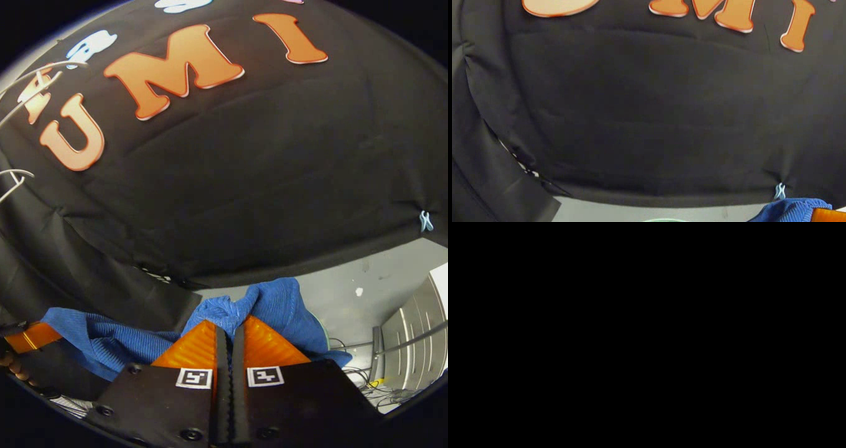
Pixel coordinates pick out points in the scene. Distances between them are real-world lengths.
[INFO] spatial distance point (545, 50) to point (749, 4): 0.72 m
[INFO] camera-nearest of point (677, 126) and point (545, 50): point (545, 50)
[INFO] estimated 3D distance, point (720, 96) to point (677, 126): 0.22 m
